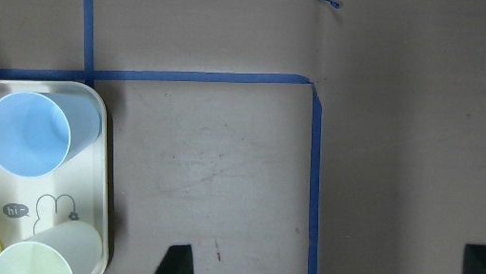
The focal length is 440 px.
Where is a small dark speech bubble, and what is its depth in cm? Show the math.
Location: (16, 210)
Opposite edges: (3, 210), (28, 210)
Size in the image = 28 - 3 = 25 px
Actual size ~ 2.8 cm
Depth = focal length * actual size / size in the image = 440 * 2.8 / 25 = 49.3 cm
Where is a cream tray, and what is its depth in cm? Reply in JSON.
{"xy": [98, 179], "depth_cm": 47.2}
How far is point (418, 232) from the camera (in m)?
0.476
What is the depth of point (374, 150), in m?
0.468
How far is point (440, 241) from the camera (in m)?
0.476
